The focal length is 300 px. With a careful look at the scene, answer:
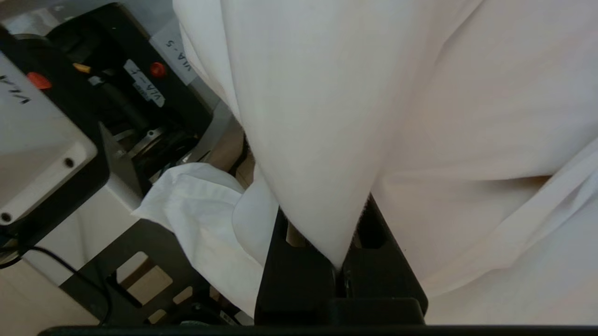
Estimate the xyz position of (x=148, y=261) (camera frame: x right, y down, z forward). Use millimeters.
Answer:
(-179, 109, 355)

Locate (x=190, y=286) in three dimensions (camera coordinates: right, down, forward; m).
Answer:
(-0.134, 0.143, 0.367)

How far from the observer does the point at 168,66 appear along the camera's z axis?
0.62m

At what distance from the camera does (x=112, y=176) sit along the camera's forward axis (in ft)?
1.10

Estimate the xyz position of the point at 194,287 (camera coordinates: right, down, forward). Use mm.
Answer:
(-129, 144, 367)

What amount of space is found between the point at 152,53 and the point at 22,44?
0.883 feet

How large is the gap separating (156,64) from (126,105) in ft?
0.41

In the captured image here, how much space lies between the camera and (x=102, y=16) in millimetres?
598

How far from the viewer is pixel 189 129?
2.191ft

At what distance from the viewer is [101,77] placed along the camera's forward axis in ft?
2.13

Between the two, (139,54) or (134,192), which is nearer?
(134,192)

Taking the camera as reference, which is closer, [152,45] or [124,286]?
[124,286]

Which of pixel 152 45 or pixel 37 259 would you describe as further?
pixel 152 45

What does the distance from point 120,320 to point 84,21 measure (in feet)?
1.89

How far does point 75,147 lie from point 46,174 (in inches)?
1.69

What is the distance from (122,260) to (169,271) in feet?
0.18

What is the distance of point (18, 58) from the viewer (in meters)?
0.33

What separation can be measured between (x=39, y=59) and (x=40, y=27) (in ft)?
1.10

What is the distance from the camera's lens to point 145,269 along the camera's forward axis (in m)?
0.36

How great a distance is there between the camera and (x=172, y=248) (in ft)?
1.15

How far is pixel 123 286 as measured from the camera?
36.0cm
